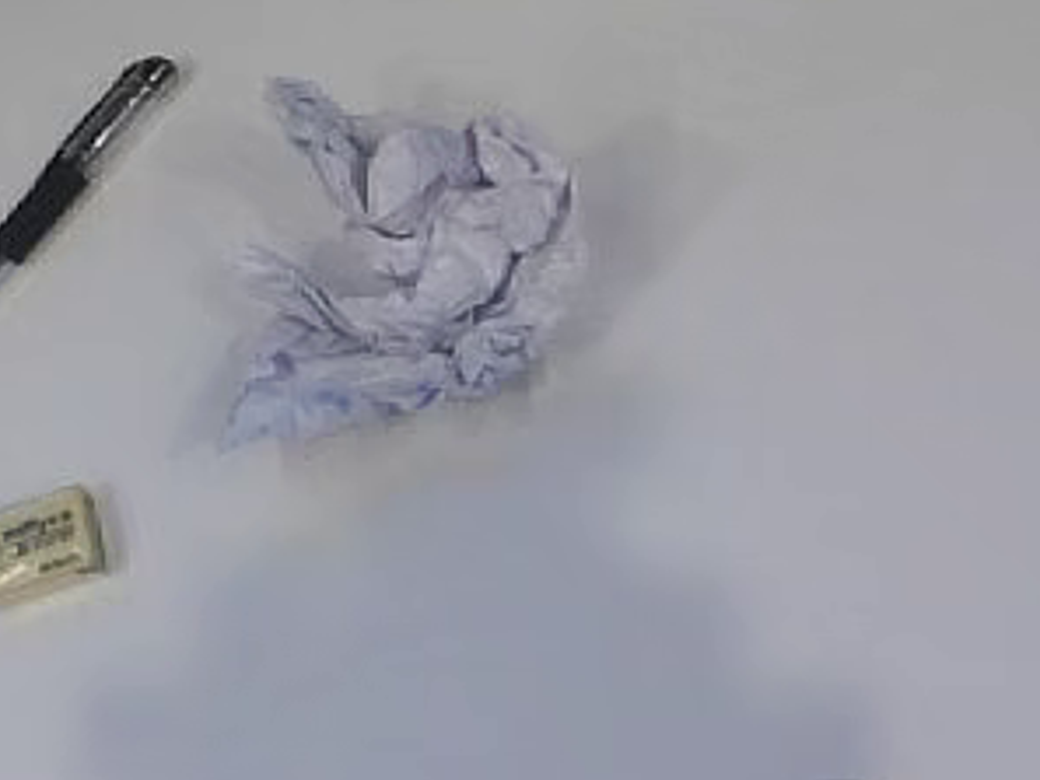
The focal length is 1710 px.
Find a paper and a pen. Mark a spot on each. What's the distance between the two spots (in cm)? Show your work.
Paper: pixel (439, 288), depth ≈ 39.8 cm
Pen: pixel (145, 85), depth ≈ 46.0 cm
Gap in the image plane ≈ 9.8 cm
Depth gap = 46.0 - 39.8 = 6.2 cm
Total distance = sqrt(gap in the image plane^2 + depth gap^2) = sqrt(9.8^2 + 6.2^2) = 11.6 cm
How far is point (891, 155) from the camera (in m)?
0.41
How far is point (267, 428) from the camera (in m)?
0.41
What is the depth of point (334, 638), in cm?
40.3
